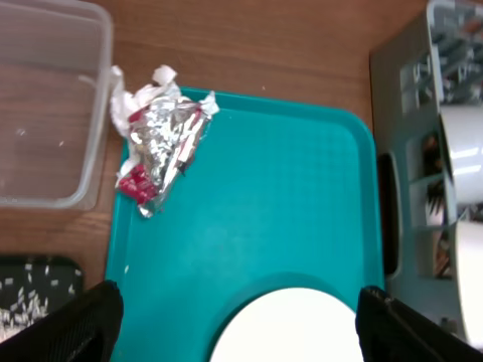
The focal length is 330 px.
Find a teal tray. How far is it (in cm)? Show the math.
Position in the image: (265, 226)
Endpoints: (112, 234), (379, 215)
Apparent size = sqrt((379 - 112)^2 + (234 - 215)^2) = 268 px
Physical size ≈ 30.5 cm
Depth = focal length * physical size / apparent size = 330 * 30.5 / 268 = 37.6 cm
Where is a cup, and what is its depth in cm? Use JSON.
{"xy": [473, 129], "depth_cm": 31.6}
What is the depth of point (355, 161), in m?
0.420
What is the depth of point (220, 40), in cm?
42.5
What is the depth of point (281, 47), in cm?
44.2
